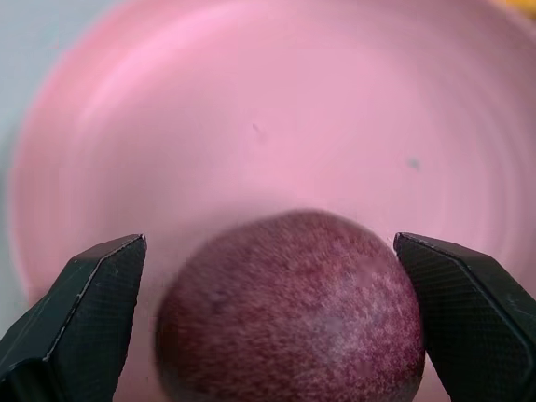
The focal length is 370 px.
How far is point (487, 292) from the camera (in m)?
0.067
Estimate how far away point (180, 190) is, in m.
0.134
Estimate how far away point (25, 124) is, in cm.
13.8
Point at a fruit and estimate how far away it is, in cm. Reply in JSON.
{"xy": [294, 325], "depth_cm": 6.7}
